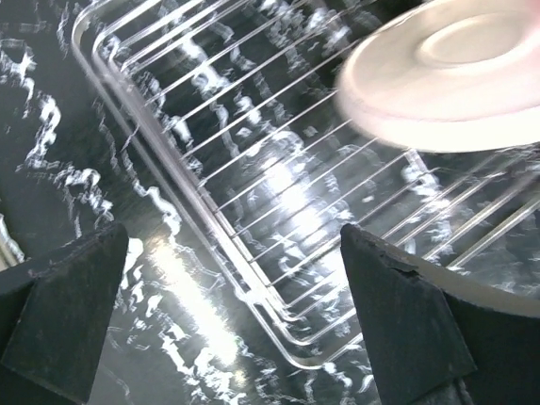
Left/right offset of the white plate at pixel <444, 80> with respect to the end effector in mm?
143 to the right

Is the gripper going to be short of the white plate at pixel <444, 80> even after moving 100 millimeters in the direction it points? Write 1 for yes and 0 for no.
1

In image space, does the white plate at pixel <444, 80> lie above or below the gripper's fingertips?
above

